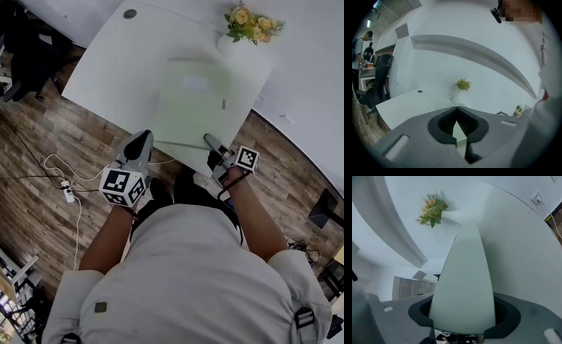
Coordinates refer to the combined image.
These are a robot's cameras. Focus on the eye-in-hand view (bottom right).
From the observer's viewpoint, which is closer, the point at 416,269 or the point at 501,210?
the point at 501,210

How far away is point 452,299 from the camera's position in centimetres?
7.0

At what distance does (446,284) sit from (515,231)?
171 millimetres

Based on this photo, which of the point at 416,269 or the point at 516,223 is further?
the point at 416,269

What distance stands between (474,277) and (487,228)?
221mm

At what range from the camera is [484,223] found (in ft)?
0.782

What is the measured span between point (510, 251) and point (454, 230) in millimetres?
517

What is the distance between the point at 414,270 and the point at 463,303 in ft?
4.400

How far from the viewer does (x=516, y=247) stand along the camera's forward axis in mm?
97

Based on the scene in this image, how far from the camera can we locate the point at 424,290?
13.941 feet

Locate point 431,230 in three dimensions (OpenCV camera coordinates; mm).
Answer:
(-233, -270, 540)

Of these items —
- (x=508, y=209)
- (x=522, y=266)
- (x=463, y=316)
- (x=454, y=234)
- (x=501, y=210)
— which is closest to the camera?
(x=463, y=316)

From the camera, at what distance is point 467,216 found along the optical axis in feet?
1.054

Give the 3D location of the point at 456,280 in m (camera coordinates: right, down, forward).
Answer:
(-0.001, 0.029, 0.088)

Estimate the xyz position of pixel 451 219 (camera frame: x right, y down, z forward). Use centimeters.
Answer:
(-3.8, -24.3, 34.5)

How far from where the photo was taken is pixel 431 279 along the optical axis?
3.480 m

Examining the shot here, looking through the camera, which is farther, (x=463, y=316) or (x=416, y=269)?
(x=416, y=269)

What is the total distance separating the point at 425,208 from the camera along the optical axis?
26.5 cm

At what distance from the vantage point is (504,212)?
0.395 feet

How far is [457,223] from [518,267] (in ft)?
1.666

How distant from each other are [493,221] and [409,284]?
413.2 cm

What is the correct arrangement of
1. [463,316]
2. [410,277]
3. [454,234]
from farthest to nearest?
[410,277], [454,234], [463,316]

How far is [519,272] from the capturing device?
0.088 m
